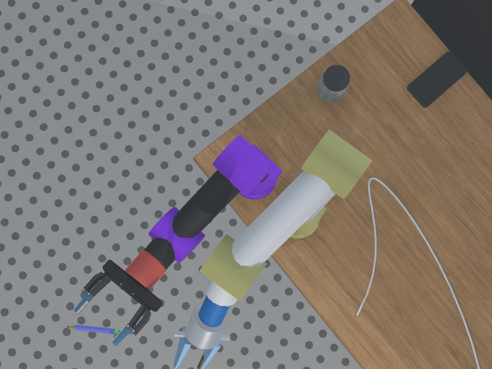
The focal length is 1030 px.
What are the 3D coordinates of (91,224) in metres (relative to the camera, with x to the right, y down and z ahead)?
(-0.496, 0.129, 3.293)

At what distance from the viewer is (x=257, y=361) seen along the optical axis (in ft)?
10.661

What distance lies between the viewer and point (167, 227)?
2.118 metres

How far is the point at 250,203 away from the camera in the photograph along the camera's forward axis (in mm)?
2436

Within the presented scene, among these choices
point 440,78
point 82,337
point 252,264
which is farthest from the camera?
point 82,337

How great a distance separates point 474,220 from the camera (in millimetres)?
2455

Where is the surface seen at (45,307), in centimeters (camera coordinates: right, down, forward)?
(-63.2, 38.7, 324.5)

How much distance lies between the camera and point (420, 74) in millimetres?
2497

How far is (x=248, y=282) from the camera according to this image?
1.780 meters

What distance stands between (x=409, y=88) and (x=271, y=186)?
1.371 ft

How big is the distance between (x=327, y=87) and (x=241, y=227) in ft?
3.364

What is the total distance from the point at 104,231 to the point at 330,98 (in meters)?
1.135

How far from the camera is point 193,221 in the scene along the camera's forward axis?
208.3cm

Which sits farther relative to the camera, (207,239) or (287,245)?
(207,239)

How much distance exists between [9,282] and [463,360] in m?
1.520

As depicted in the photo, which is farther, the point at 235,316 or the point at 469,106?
the point at 235,316

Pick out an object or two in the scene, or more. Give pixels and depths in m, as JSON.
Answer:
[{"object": "phone", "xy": [437, 79], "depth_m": 2.497}]

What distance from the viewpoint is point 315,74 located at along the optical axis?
2493 mm
